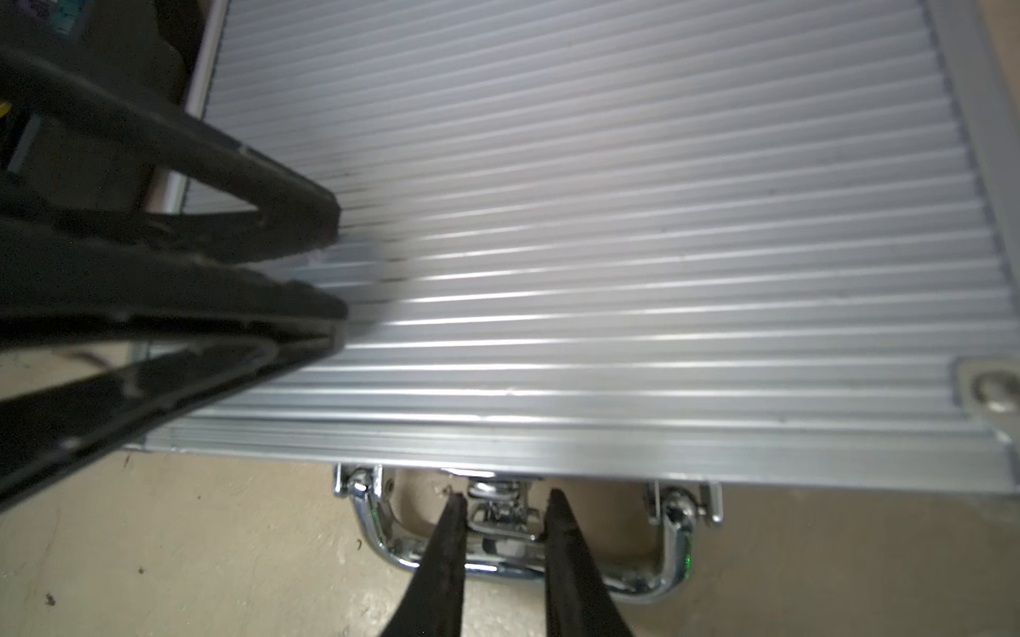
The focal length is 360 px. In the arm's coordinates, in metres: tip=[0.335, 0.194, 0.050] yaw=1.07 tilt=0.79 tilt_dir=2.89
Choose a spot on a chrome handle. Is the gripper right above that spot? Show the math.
Chrome handle: at (359, 481)
Where the gripper would land: (517, 509)
Error right in the image ≈ -0.057 m
Error up in the image ≈ 0.006 m
Image right, in the arm's axes = (cos(yaw), sin(yaw)) = (cos(1.07), sin(1.07)) = (0.480, 0.877)
Image up, in the arm's axes = (-sin(yaw), cos(yaw)) = (-0.877, 0.480)
Move = error right × image right + error up × image up = -0.057 × (0.480, 0.877) + 0.006 × (-0.877, 0.480) = (-0.033, -0.047) m
Goal = tip + move = (0.335, 0.194) + (-0.033, -0.047) = (0.302, 0.147) m
Distance to move = √((-0.033)² + (-0.047)²) = 0.057 m
Lined up (within 0.02 m)? 0.057 ≥ 0.02, so no
